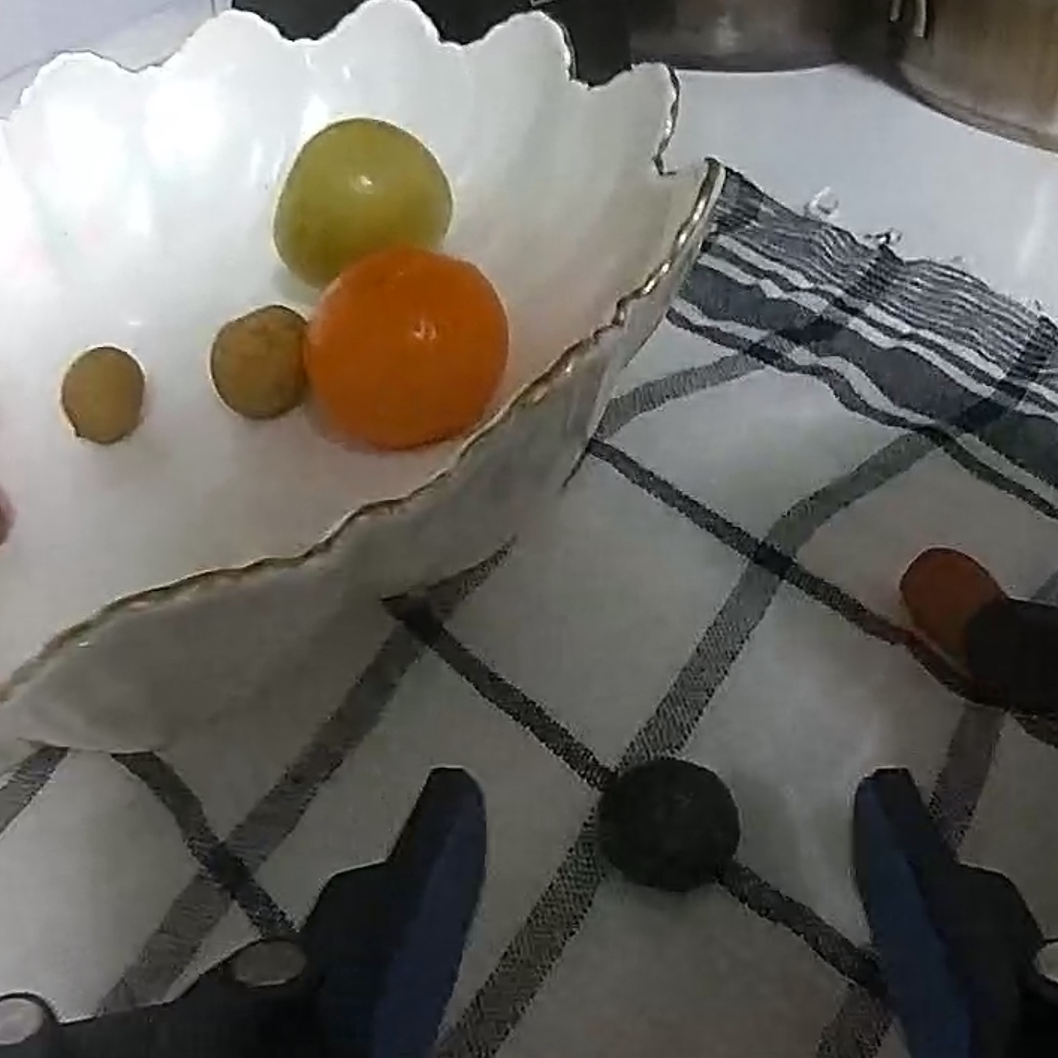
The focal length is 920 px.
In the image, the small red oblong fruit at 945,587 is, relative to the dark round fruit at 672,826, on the right.
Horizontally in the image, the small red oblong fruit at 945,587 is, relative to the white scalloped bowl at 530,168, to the right.
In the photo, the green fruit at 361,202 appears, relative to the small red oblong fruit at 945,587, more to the left.
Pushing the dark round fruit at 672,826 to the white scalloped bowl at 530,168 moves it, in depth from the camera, farther
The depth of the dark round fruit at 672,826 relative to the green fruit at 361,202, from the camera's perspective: closer.
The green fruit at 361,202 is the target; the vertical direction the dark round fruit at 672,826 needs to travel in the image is up.
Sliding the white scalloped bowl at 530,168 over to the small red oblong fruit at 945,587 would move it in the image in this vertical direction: down.
